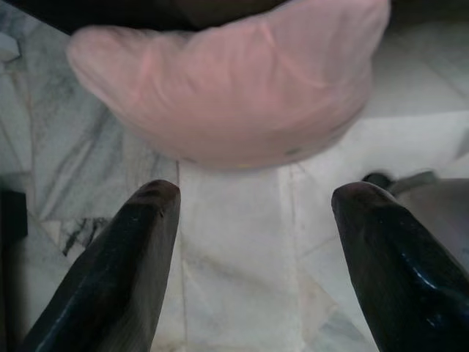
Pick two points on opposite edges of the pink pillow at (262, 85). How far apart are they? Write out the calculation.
Actual size: about 35.8 cm
Endpoints: (107, 106), (371, 71)
Size in the image = sqrt((371 - 107)^2 + (106 - 71)^2) = 266 px
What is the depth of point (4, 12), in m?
0.828
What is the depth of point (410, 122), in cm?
56.8
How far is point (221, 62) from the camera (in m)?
0.354
